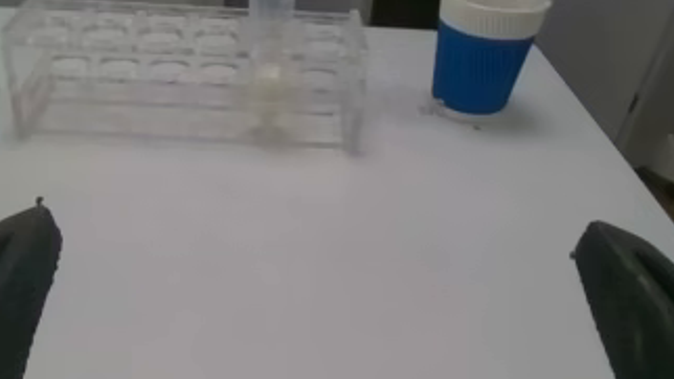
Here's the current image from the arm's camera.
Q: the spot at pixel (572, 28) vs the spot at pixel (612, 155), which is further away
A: The spot at pixel (572, 28)
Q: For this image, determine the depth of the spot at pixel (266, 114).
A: 18.6 inches
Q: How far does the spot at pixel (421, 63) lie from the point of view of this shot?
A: 24.7 inches
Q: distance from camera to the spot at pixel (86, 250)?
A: 14.5 inches
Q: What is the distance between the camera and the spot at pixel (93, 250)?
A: 14.5 inches
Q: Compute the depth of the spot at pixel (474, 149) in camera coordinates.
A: 20.1 inches
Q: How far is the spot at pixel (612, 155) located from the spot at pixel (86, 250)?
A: 14.8 inches
